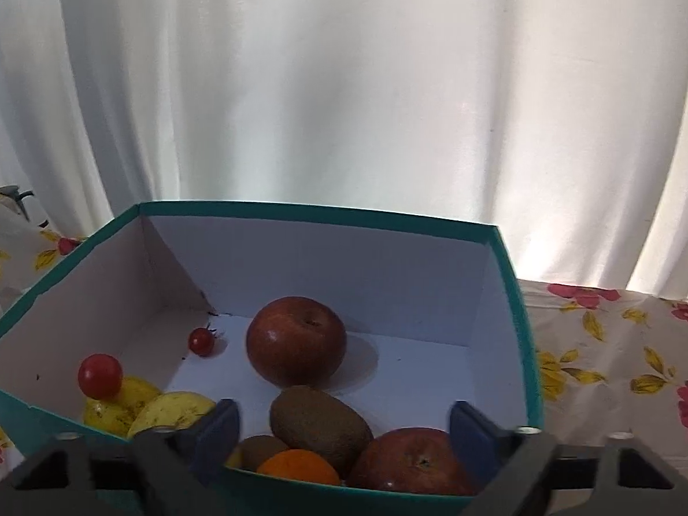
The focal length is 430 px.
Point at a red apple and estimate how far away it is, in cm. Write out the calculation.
Location: (296, 342)
Opposite edges: (245, 342), (347, 342)
Size in the image = 347 − 245 = 102 px
True size ≈ 6.9 cm
Depth = focal length × true size ÷ size in the image = 430 × 6.9 ÷ 102 = 29.1 cm
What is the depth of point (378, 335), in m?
0.351
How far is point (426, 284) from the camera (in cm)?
31.3
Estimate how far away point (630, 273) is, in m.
0.390
